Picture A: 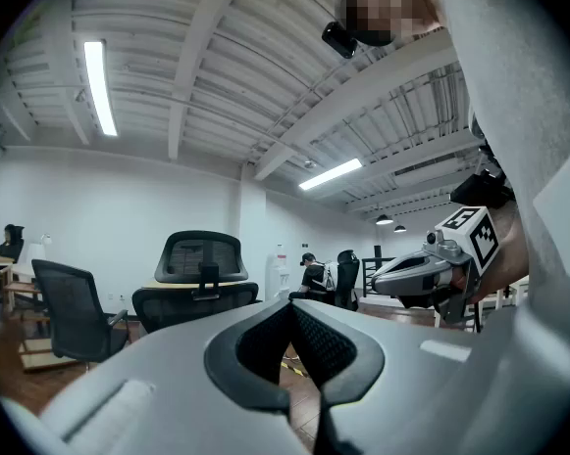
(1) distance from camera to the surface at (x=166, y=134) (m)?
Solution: 1.76 metres
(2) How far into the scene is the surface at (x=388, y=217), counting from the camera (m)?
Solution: 3.77 metres
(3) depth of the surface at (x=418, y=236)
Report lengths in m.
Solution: 4.08 metres
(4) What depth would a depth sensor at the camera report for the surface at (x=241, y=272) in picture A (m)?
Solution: 0.56 metres
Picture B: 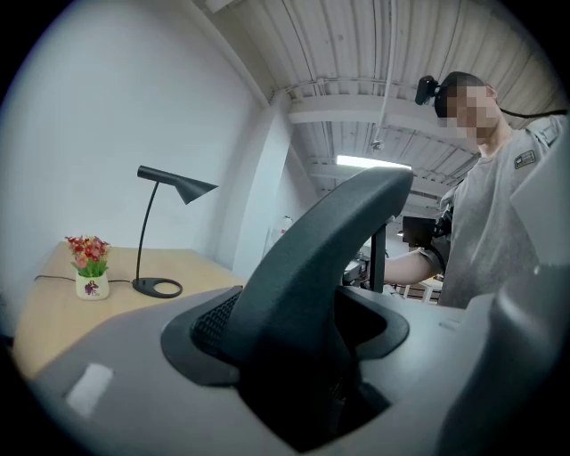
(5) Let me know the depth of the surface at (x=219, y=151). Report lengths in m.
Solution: 1.07 metres
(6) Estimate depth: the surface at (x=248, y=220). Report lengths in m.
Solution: 1.30 metres
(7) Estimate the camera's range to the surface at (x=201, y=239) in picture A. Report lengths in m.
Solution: 0.48 metres
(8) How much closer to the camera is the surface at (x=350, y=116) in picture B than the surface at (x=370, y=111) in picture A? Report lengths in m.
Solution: 0.30 metres
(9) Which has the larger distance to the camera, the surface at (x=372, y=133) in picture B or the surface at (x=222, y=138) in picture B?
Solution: the surface at (x=372, y=133) in picture B
